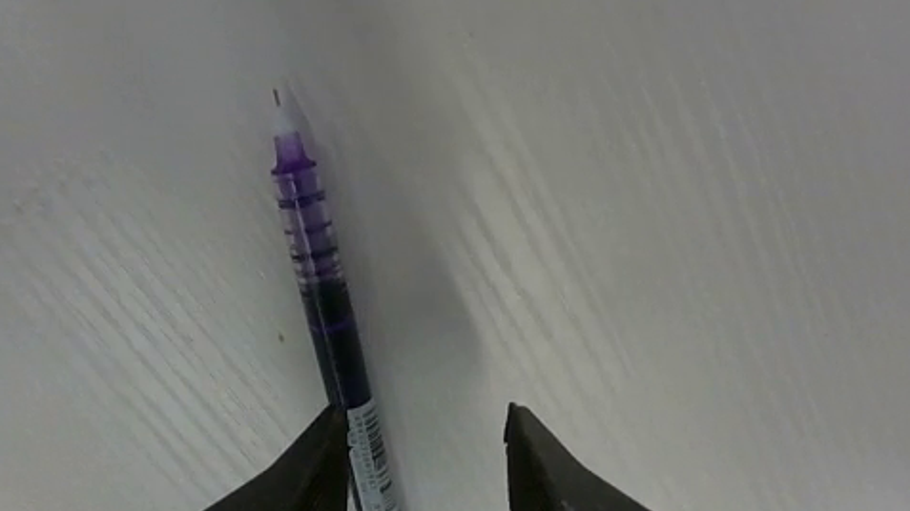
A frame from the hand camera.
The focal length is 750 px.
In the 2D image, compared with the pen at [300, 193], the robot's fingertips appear lower.
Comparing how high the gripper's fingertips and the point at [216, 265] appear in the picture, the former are lower.
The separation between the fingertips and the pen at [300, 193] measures 0.052 meters.
